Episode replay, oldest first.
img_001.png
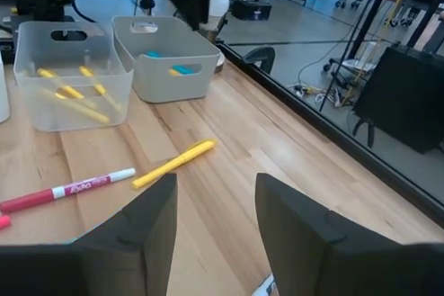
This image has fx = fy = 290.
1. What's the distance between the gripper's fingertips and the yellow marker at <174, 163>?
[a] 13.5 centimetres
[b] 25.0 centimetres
[b] 25.0 centimetres
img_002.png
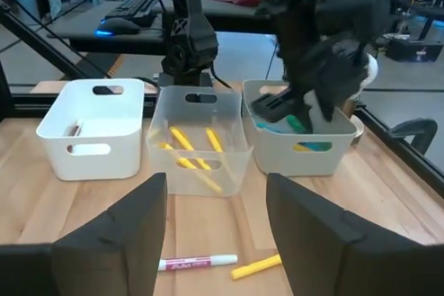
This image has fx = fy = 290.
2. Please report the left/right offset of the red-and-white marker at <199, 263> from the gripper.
left: 0.3 centimetres
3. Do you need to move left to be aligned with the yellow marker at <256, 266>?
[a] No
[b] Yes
[a] No
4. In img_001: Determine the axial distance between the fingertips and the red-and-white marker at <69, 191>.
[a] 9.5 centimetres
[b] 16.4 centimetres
[b] 16.4 centimetres
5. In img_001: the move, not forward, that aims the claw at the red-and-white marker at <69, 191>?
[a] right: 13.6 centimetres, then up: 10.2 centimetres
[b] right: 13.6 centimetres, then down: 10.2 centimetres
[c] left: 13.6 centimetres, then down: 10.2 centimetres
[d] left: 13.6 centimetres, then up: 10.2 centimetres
[c] left: 13.6 centimetres, then down: 10.2 centimetres
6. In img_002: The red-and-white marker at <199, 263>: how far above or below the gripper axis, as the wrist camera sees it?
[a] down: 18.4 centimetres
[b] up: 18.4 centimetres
[a] down: 18.4 centimetres
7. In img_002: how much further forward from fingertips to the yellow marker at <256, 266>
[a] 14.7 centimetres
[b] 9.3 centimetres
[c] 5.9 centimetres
[a] 14.7 centimetres
